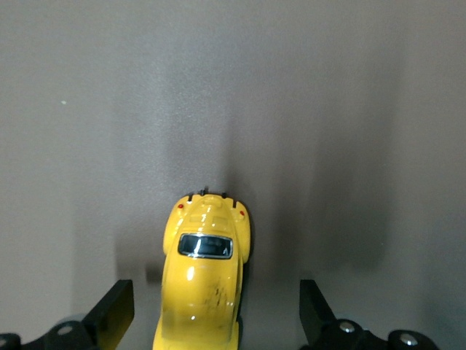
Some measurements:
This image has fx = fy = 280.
**Question:** What's the distance between the gripper's fingertips and the yellow beetle car @ x=202, y=280 in inches?
**Answer:** ~1.4 inches

